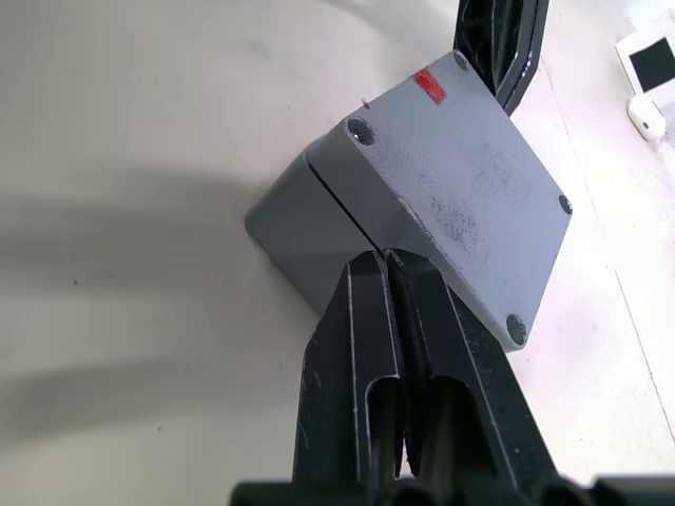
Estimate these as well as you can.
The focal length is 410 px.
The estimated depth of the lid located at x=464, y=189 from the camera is 4 inches.
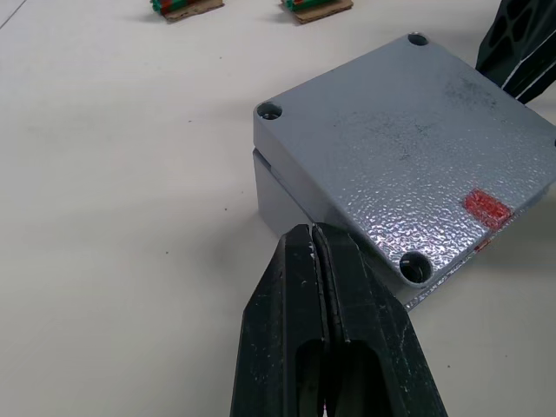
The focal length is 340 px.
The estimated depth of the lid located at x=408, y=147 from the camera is 4 inches.
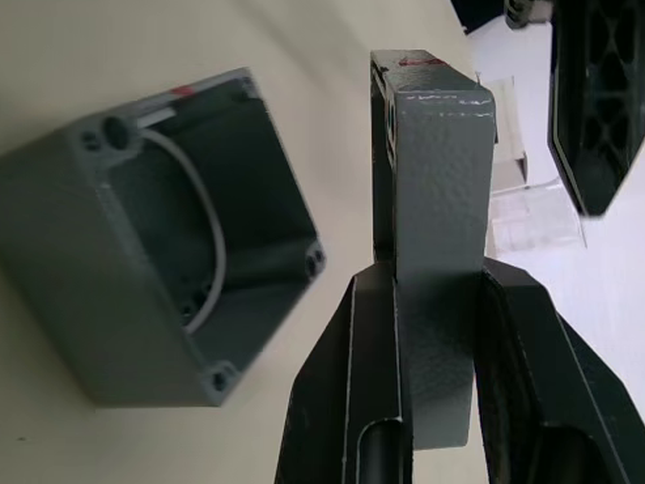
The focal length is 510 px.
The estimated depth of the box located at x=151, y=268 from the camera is 4 inches.
